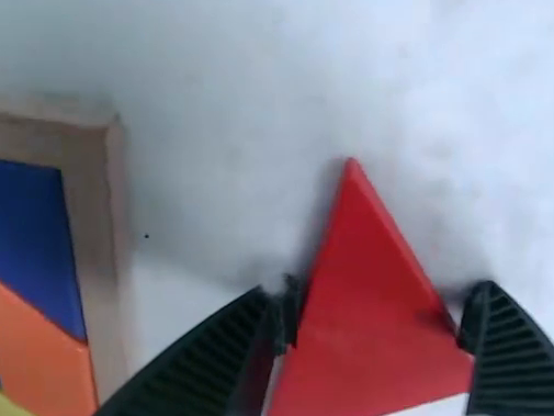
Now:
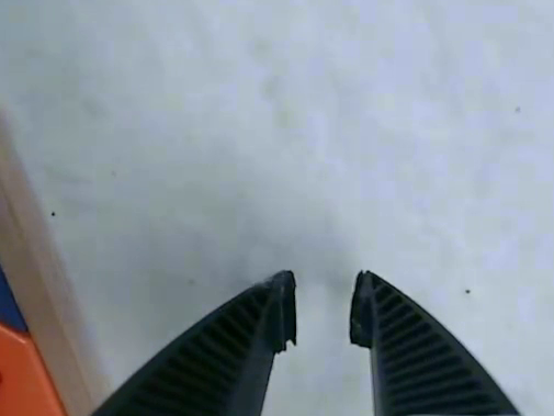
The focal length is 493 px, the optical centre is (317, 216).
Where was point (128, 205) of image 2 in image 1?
[221, 233]
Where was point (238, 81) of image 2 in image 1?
[407, 156]
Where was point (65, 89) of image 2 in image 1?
[189, 96]
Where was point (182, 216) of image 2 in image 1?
[278, 259]
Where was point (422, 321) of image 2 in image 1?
on the gripper
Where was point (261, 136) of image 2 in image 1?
[403, 215]
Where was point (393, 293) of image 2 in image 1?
on the gripper
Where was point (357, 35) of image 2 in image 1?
out of view
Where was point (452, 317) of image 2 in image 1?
hidden
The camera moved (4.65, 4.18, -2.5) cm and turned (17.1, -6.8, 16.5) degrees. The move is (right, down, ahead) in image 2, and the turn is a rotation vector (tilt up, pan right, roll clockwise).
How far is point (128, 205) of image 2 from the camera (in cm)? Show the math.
In image 1: (221, 233)
Lens distortion: small
Corrected for the turn = (221, 233) rotated by (-17.1, 6.8, -16.5) degrees = (307, 403)
Parallax in y = 403 - 205 = 198 px
Pixels from centre = 403 - 216 = 187 px
Depth = (focal length · move down - pixels from centre · move ahead) / parallax = (493 · 4.18 - 187 · (-2.5)) / 198 = (2060.74 - (-467.5)) / 198 = 2528.24 / 198 = 12.8 cm
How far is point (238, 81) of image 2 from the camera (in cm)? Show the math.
In image 1: (407, 156)
Lens distortion: small
Corrected for the turn = (407, 156) rotated by (-17.1, 6.8, -16.5) degrees = (469, 270)
Parallax in x = 469 - 238 = 231 px
Pixels from centre = 469 - 317 = 152 px
Depth = (focal length · move right - pixels from centre · move ahead) / parallax = (493 · 4.65 - 152 · (-2.5)) / 231 = (2292.45 - (-380)) / 231 = 2672.45 / 231 = 11.6 cm
